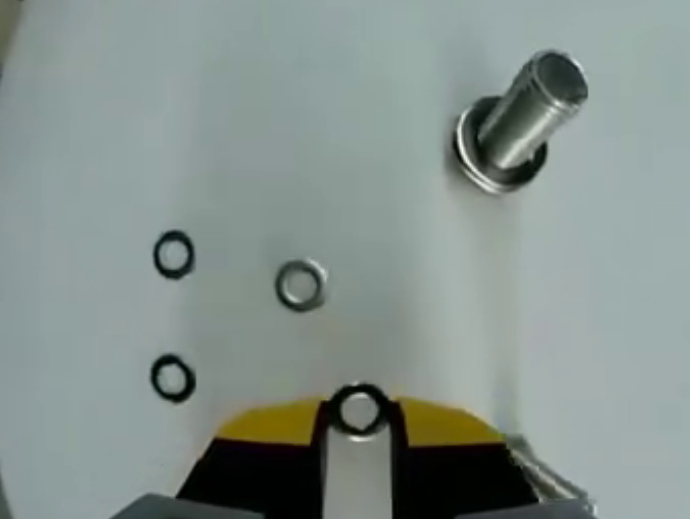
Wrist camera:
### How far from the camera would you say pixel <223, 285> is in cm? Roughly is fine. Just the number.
16

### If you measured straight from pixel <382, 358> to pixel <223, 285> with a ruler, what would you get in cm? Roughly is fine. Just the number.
6

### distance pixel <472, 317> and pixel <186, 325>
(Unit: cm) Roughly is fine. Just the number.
11

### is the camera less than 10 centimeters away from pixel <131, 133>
No.

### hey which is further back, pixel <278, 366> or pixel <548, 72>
pixel <278, 366>

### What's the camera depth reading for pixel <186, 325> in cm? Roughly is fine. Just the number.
15

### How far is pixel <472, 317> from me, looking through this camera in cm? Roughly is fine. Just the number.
15

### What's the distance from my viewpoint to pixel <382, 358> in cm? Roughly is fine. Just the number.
15

